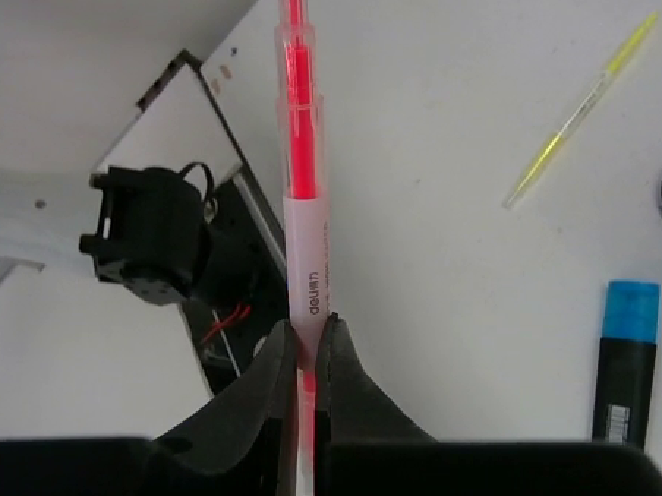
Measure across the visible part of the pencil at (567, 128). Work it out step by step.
True size ≈ 15.0 cm
Edges: (506, 207), (656, 14)
Size in pixels = sqrt((656 - 506)^2 + (207 - 14)^2) = 244 px
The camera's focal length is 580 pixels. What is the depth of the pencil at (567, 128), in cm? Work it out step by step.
Distance from the camera = focal length * true size / size in pixels = 580 * 15.0 / 244 = 35.7 cm
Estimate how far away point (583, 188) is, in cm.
35.3
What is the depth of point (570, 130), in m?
0.37
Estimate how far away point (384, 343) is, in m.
0.41
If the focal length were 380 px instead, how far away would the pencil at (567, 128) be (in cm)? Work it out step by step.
Distance from the camera = focal length * true size / size in pixels = 380 * 15.0 / 244 = 23.4 cm
